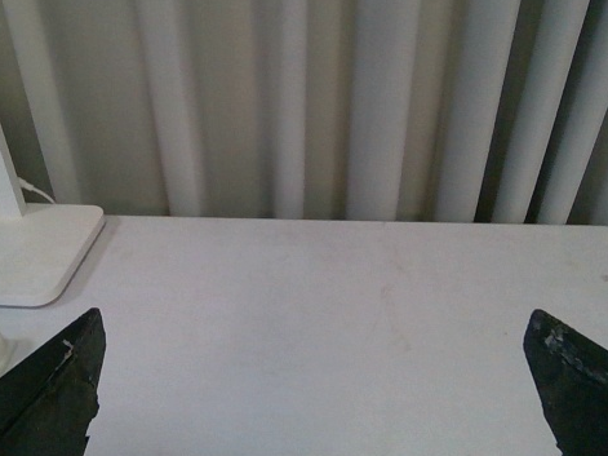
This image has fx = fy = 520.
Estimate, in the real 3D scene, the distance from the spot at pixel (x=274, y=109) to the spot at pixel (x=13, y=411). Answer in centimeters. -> Roughly 53.1 cm.
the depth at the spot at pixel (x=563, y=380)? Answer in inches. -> Roughly 3.7 in.
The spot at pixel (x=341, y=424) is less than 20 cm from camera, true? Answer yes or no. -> No.
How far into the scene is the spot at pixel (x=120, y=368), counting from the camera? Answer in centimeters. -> Roughly 40.6 cm.
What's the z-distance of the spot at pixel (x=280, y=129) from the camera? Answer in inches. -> Roughly 22.6 in.
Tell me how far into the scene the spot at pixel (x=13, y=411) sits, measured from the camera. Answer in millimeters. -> Roughly 69 mm.
